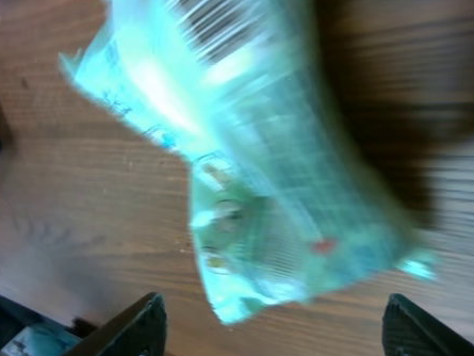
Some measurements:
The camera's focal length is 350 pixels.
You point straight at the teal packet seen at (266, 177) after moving 0.2 centimetres left and 3.2 centimetres up.
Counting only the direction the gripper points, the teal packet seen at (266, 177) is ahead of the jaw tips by 1.9 centimetres.
